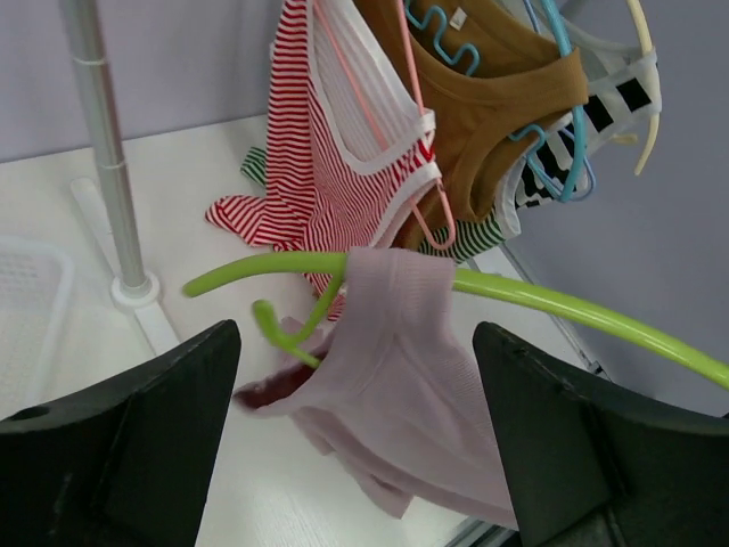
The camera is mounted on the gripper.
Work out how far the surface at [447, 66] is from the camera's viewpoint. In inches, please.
17.0
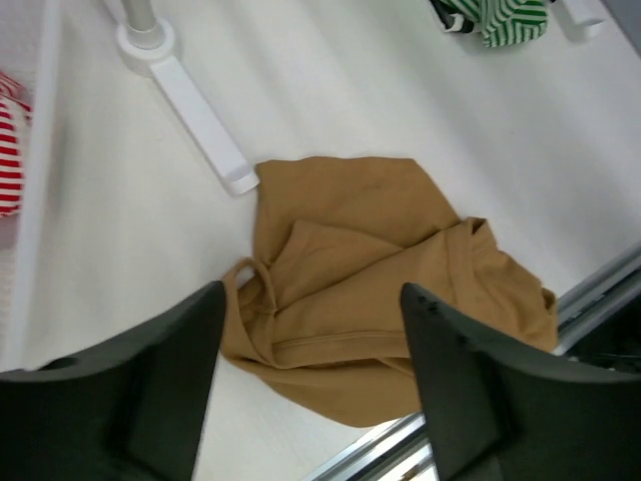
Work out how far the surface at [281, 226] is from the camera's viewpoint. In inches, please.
15.1
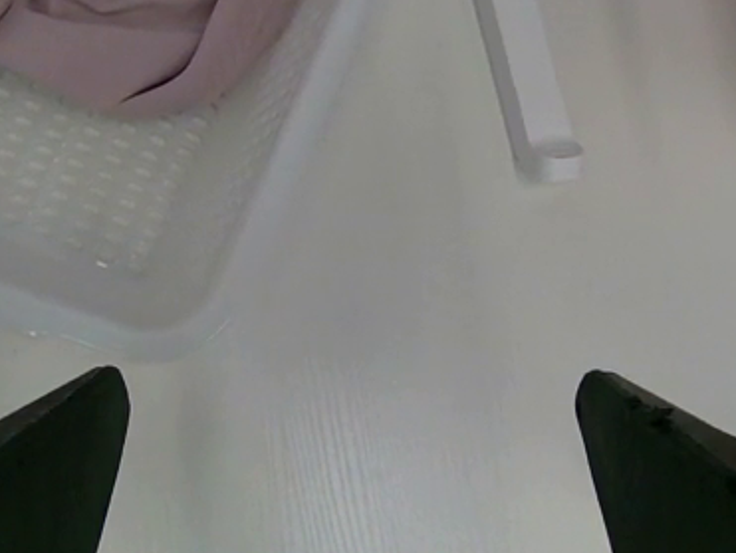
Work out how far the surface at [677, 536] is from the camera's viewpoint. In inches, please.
4.1
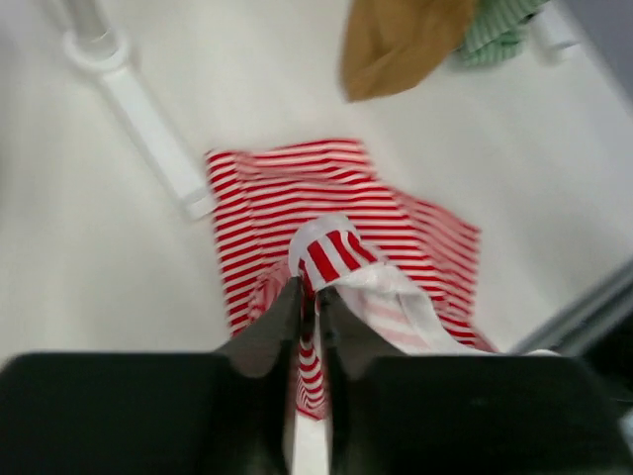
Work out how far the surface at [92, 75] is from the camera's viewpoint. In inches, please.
13.8
